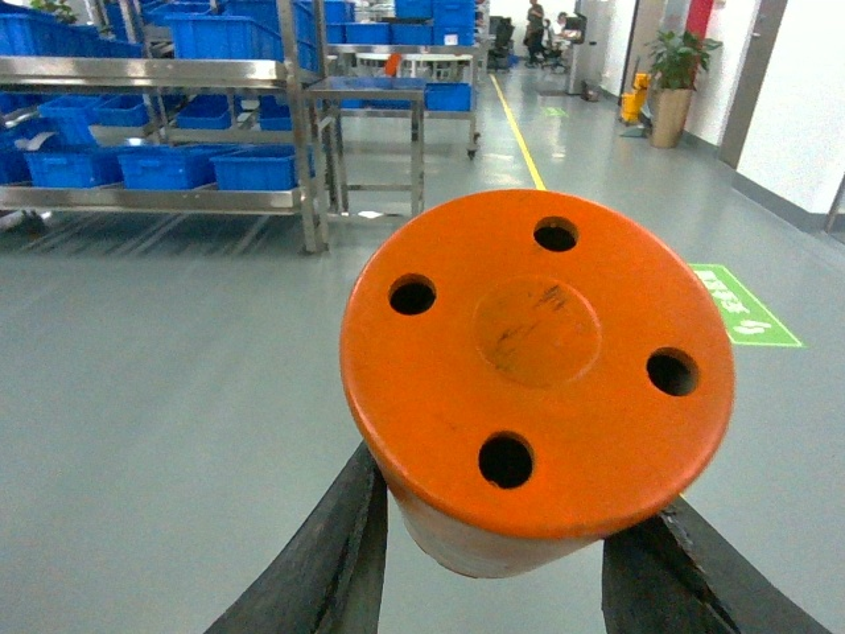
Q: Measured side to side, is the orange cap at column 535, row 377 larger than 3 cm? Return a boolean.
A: true
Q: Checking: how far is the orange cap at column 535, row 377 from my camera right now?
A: about 6.2 cm
